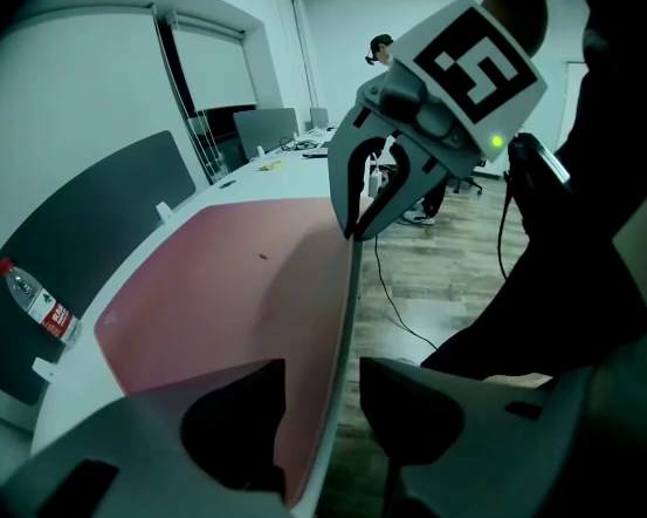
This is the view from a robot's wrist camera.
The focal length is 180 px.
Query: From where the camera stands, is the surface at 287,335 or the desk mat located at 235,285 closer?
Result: the surface at 287,335
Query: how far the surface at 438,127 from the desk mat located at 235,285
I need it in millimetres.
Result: 238 millimeters
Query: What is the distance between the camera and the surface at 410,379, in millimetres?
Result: 57 millimeters
